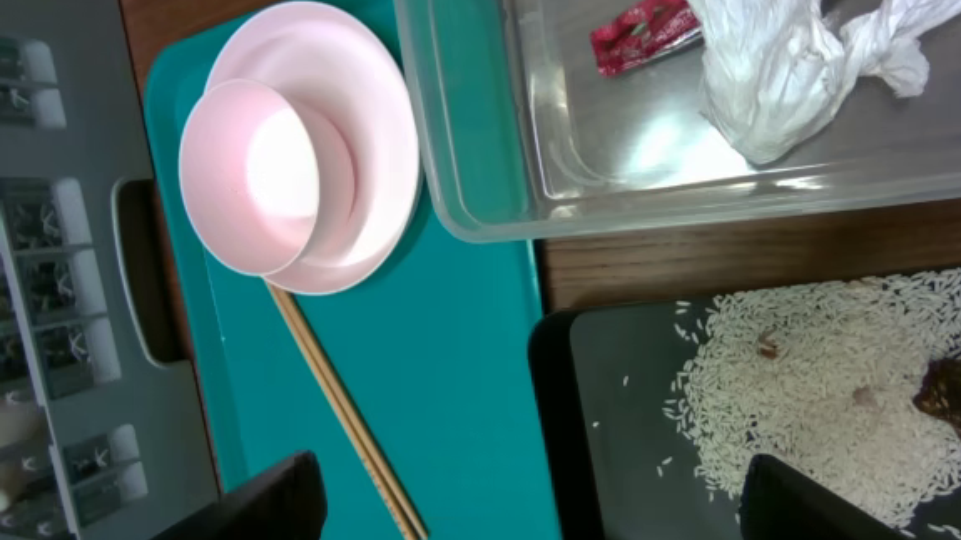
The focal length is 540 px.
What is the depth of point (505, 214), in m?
0.265
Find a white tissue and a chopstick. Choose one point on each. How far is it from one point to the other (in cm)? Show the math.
White tissue: at (781, 69), depth ≈ 21.5 cm
Chopstick: at (403, 512), depth ≈ 39.0 cm
Gap in the image plane ≈ 31.6 cm
Depth gap = 39.0 − 21.5 = 17.5 cm
Distance = √(gap in the image plane² + depth gap²) = √(31.6² + 17.5²) = 36.1 cm
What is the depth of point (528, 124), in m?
0.308
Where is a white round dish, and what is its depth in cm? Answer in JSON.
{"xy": [303, 49], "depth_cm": 36.0}
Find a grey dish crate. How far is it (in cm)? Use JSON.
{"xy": [106, 458], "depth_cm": 40.0}
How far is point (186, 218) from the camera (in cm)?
42.5
